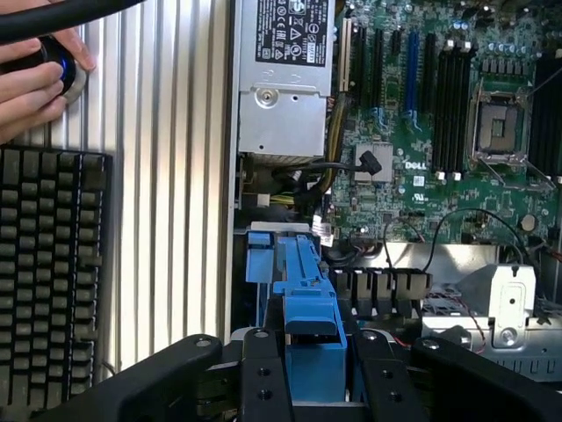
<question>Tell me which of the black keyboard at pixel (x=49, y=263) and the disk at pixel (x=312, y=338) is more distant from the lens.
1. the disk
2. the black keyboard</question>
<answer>2</answer>
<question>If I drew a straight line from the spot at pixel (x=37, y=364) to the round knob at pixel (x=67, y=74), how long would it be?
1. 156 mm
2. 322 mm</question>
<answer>2</answer>
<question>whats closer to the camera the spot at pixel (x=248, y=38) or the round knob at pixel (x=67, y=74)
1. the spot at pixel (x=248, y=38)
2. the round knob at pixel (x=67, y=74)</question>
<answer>1</answer>
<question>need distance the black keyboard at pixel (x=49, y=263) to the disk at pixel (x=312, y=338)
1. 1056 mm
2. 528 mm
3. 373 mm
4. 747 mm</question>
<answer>3</answer>
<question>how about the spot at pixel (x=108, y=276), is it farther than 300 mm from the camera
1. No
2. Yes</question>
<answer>2</answer>
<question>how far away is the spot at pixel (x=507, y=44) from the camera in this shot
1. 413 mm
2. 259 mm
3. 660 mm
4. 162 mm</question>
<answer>1</answer>
